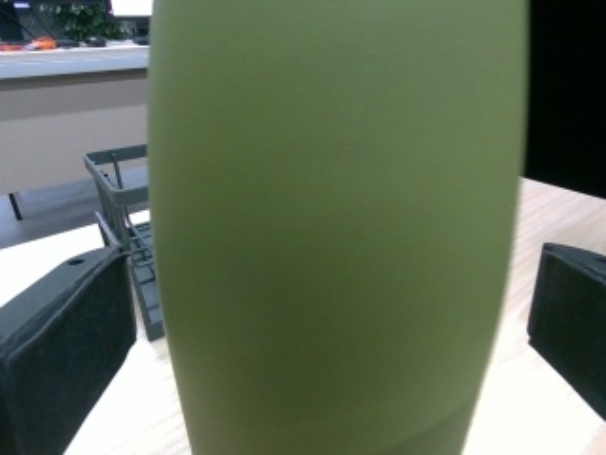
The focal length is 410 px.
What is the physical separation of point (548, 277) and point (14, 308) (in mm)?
101

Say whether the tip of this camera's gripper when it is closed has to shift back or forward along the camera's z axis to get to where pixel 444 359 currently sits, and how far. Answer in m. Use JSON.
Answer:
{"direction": "back", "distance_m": 0.044}

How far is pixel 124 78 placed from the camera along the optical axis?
55.66 inches

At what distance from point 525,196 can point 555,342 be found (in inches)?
17.75

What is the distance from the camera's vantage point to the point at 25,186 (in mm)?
1369

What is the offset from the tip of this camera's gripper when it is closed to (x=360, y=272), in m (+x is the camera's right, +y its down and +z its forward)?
(0.000, -0.001, -0.056)

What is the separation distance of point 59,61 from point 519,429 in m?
1.496

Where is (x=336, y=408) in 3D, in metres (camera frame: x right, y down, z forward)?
(0.006, 0.030, 0.068)

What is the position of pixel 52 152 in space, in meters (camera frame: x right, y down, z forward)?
(-0.848, -0.253, 1.372)

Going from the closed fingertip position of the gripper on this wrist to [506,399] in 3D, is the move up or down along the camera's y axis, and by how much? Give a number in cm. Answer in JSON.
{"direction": "down", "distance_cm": 8.5}

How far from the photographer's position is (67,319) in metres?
0.068

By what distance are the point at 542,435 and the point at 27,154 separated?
1.558 metres

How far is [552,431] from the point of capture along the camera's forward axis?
20.5 cm

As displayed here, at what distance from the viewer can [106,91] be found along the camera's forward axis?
55.03 inches

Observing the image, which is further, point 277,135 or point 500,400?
point 500,400

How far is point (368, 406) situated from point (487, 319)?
1.04 inches

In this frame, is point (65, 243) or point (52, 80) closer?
point (65, 243)

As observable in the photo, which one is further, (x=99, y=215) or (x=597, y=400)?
(x=99, y=215)

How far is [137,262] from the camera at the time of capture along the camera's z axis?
291 mm

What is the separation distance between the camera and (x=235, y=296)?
0.063 meters

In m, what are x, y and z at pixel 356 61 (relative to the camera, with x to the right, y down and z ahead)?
(0.006, -0.020, 0.049)

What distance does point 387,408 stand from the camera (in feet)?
0.228

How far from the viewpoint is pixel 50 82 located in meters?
1.285

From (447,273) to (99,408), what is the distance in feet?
0.731

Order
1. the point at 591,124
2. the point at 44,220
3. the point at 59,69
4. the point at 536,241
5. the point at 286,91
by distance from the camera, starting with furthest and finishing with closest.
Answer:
1. the point at 44,220
2. the point at 59,69
3. the point at 591,124
4. the point at 536,241
5. the point at 286,91

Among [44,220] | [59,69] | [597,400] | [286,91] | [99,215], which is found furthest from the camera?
[44,220]

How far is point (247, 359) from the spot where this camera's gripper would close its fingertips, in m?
0.052
